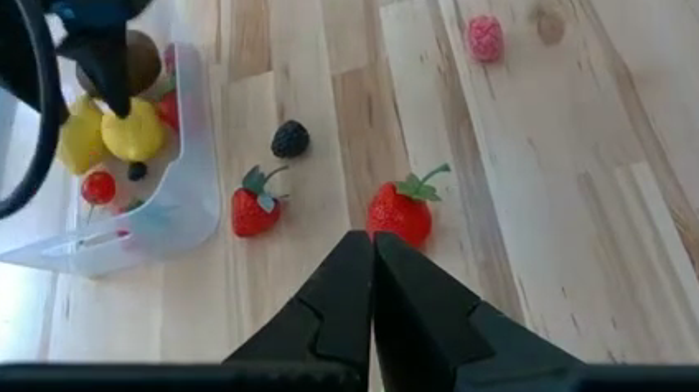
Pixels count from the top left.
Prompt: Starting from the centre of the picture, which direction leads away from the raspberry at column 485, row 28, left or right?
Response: Left.

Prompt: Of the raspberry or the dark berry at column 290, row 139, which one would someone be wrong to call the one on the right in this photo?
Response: The dark berry.

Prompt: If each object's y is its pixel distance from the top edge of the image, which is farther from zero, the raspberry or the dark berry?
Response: The dark berry.

